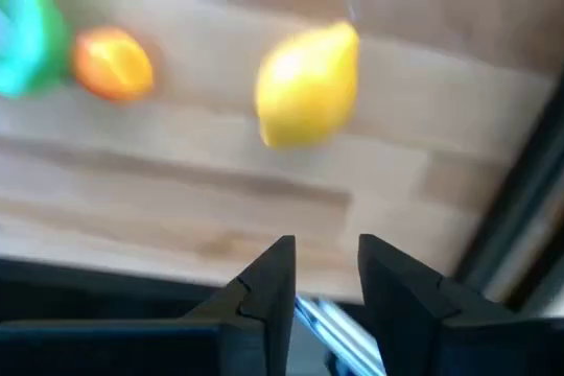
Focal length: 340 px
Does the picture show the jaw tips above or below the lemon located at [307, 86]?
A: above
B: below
B
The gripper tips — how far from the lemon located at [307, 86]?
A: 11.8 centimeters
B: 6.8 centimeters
B
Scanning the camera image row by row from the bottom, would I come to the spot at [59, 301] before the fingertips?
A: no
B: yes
B
